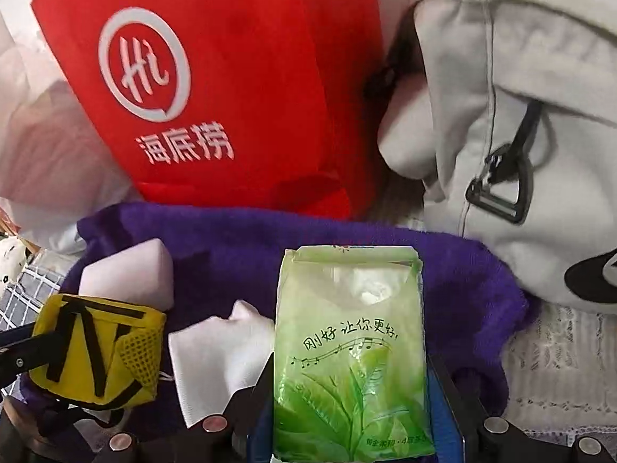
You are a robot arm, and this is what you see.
If crop_x is updated from the white sponge block @ (137, 274)'s center x to the green tissue pack's center x, does the crop move toward the right or left?
A) right
B) left
-> A
If the photo is trimmed a little at a time from the top, which of the green tissue pack or the white sponge block @ (137, 274) gets cut off first?
A) the white sponge block
B) the green tissue pack
-> A
If the green tissue pack is handed over to where the white sponge block @ (137, 274) sits, which way does it travel in the image, left or right?
A) right
B) left
-> B
Towing the white sponge block @ (137, 274) and the green tissue pack away from the lens together, is the green tissue pack the trailing one?
A) yes
B) no
-> A
